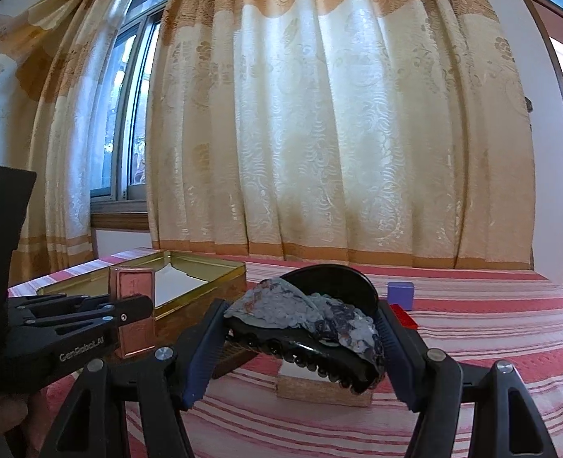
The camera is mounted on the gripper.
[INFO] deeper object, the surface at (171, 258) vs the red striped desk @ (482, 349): the surface at (171, 258)
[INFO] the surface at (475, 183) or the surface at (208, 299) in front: the surface at (208, 299)
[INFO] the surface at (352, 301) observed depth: 0.102 m
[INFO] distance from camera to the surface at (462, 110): 0.424 m
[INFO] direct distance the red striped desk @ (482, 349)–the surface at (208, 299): 0.339 m
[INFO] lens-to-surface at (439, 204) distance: 0.492 m
